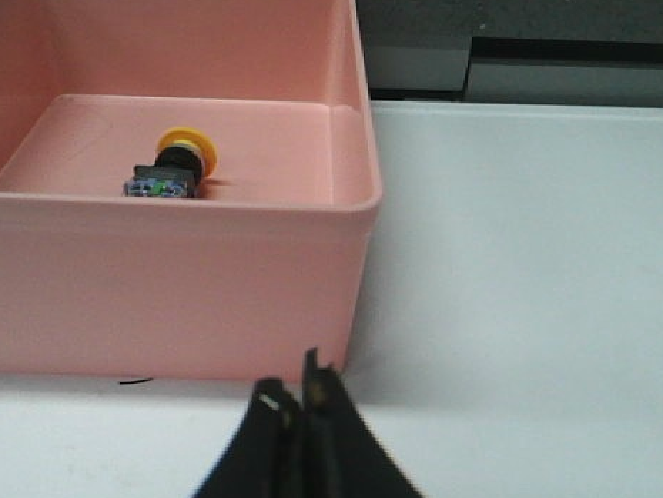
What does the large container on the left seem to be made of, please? It seems to be made of smooth plastic.
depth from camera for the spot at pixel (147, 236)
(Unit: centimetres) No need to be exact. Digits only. 26
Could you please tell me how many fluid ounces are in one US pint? There are 16 US fluid ounces in one US pint.
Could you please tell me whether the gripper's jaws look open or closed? Closed, or nearly so
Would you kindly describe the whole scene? A pink, open-topped bin sits on a white surface, with a yellow-topped push button with a dark body lying inside it. The dark tips of a gripper reach in from the bottom of the view. The right side of the white surface is empty, and there is a dark area behind it.
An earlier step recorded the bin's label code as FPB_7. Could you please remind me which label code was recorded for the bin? The recorded label code was FPB_7.
